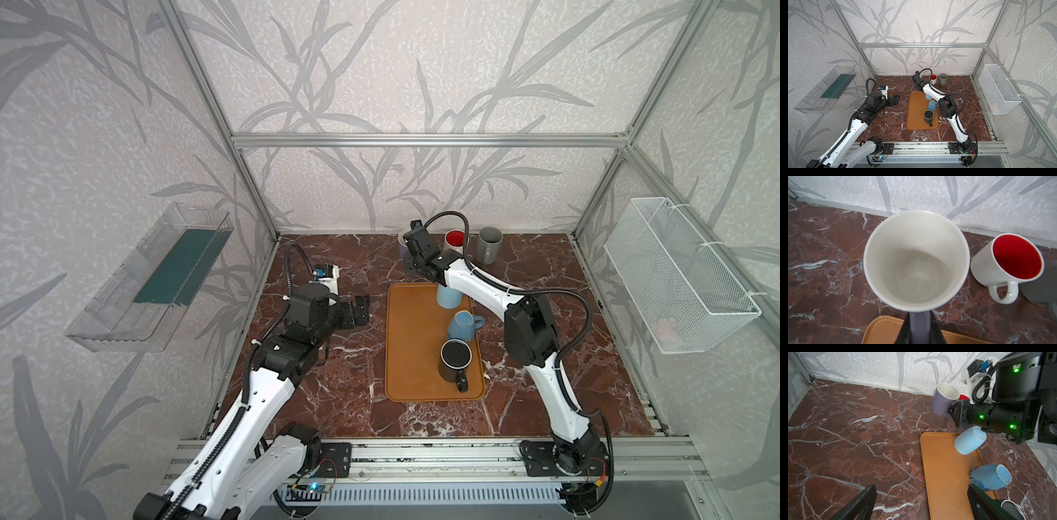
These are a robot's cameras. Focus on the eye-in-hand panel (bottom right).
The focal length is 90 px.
Q: Project the fingertip-to-orange tray at pixel x=940, y=468 vector onto the approach axis: how long is it?
A: ~20.1 cm
Q: Which way should I jog the tool to line it up with the orange tray at pixel x=940, y=468, left or right?
A: right
